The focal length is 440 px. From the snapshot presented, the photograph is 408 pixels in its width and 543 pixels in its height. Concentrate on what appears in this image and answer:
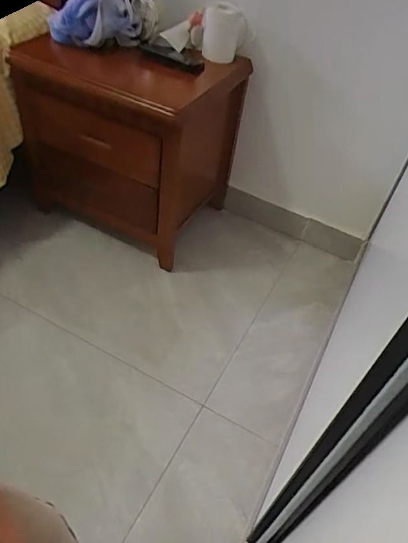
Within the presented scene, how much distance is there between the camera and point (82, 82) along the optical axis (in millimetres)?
962

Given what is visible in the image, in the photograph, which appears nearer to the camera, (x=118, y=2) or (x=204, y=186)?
(x=118, y=2)

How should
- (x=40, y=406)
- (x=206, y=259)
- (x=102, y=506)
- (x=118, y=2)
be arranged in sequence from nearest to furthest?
(x=102, y=506) → (x=40, y=406) → (x=118, y=2) → (x=206, y=259)

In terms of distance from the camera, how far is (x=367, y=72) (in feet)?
3.274

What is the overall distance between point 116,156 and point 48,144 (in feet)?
0.671

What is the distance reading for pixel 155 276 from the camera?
1246 millimetres

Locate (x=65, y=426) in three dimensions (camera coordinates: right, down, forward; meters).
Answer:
(-0.289, 0.324, 0.917)

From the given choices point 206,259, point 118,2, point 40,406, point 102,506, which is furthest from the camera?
point 206,259

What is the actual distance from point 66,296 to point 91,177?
0.321 metres

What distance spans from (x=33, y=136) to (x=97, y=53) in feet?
0.869

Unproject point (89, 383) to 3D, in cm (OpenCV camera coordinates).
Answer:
(-26.0, 25.3, 99.3)

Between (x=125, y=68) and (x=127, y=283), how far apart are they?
1.820 ft

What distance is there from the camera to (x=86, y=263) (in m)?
1.252

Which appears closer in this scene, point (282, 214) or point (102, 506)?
point (102, 506)

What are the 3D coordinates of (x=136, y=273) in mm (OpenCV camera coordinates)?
(-193, 6, 1251)

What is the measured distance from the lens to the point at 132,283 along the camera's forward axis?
1.224m

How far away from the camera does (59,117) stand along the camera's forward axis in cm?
105.4

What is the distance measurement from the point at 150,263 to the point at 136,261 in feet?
0.126

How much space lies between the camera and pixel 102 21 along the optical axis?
0.997m

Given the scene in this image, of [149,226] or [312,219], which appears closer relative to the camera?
[149,226]

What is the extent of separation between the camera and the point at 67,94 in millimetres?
997

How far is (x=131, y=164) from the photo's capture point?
41.75 inches

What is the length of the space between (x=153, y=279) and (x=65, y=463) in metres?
0.532
